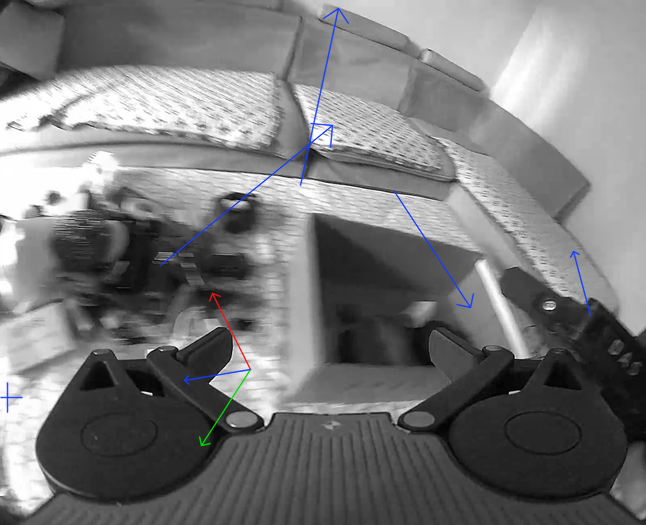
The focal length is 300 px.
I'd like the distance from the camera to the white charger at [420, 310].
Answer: The depth is 34.4 cm.
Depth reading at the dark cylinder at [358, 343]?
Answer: 26.5 cm.
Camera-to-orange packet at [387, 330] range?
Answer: 32.9 cm or so.
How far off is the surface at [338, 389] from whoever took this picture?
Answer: Depth: 22.9 cm.
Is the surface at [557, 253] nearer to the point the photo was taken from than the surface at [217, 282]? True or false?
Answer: false
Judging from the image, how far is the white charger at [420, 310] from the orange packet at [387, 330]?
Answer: Best guess: 4.8 cm.
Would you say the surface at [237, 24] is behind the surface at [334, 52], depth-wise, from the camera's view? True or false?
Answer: false
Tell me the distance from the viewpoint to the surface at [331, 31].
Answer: About 103.8 cm.
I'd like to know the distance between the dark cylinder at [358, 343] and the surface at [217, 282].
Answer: Just about 15.2 cm.
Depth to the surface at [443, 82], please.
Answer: Its depth is about 135.0 cm.
